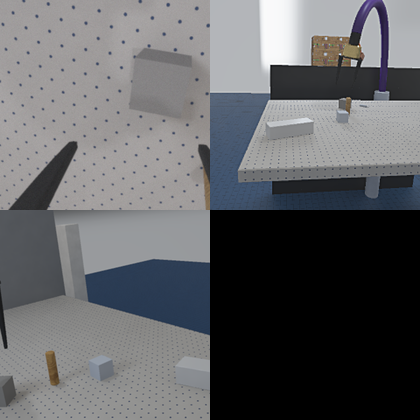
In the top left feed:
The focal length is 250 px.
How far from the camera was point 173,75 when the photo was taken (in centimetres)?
17.5

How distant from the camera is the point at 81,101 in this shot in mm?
256

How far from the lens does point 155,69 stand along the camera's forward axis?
178mm

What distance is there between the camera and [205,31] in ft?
0.636

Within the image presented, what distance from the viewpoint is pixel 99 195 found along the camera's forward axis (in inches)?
11.77

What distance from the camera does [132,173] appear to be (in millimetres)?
271

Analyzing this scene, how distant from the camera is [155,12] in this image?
0.201 m

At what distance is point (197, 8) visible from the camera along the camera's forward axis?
19.0cm
